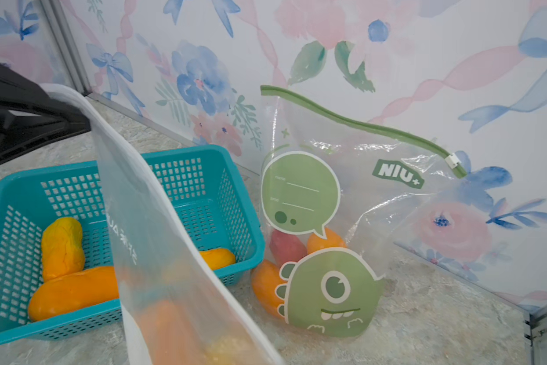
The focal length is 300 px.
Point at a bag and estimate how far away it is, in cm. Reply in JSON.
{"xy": [349, 174], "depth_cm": 39.6}
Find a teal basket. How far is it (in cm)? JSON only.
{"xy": [45, 194], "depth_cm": 48.1}
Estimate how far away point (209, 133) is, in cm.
70.4
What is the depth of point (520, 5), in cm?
34.7
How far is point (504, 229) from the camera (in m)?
0.520
